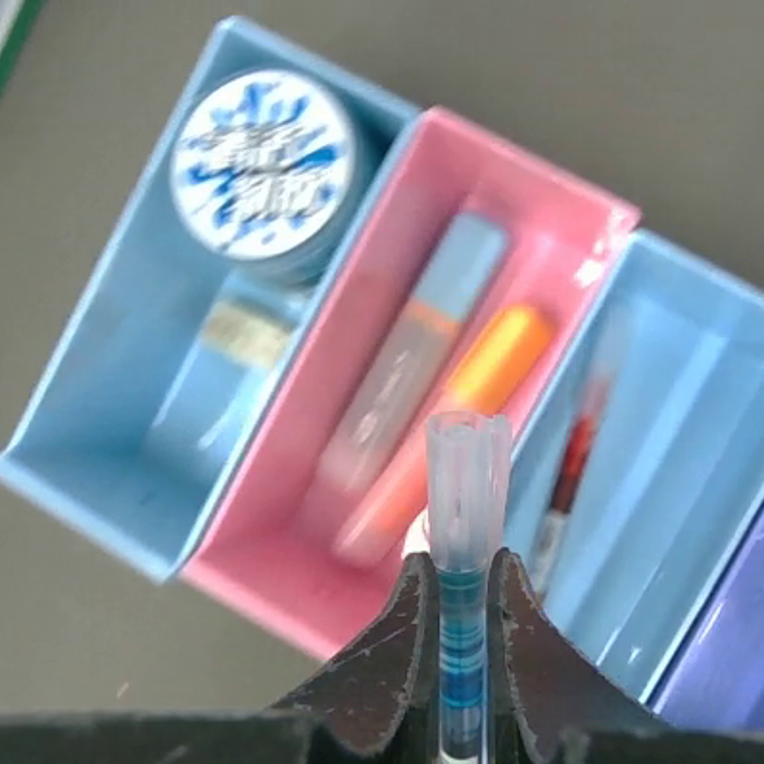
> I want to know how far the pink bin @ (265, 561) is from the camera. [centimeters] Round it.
27 cm
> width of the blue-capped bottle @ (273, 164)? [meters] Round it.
0.06 m
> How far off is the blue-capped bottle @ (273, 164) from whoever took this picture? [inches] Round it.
9 in
